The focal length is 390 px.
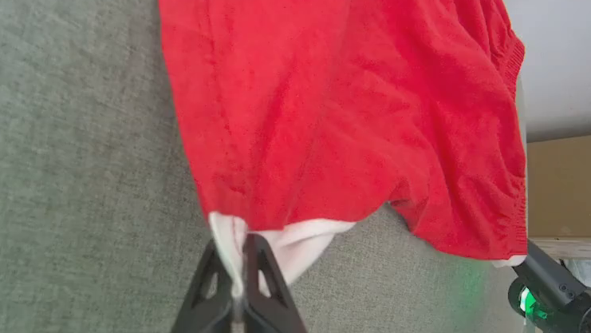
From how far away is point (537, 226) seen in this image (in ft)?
3.361

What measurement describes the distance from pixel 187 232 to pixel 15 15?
3.35 inches

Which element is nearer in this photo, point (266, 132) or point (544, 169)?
point (266, 132)

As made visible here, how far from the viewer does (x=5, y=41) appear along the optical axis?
98 millimetres

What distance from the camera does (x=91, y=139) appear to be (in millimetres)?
115

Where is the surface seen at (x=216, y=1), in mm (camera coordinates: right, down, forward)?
(-28, -59, 141)

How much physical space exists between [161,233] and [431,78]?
0.182 m

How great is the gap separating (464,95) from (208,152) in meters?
0.182

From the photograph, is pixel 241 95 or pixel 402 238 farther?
pixel 402 238

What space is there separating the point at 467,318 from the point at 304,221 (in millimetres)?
276

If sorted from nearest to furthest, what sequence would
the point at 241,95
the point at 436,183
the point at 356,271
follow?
the point at 241,95 < the point at 356,271 < the point at 436,183

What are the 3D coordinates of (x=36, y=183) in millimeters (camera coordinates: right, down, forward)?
(-73, 5, 104)

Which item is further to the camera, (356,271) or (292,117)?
(356,271)

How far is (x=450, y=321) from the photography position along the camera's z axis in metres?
0.333

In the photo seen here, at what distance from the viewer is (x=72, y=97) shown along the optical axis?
0.110 meters

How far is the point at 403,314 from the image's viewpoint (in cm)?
26.7

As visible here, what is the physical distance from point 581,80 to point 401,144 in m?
0.866

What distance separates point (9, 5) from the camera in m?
0.099

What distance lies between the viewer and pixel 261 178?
13.9cm

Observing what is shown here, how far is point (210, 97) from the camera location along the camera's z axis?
0.134 meters

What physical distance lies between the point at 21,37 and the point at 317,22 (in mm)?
107

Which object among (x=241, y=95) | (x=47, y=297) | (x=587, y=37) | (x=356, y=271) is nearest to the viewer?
(x=47, y=297)

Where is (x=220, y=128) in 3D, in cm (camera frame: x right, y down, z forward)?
(-2.6, -1.3, 13.4)
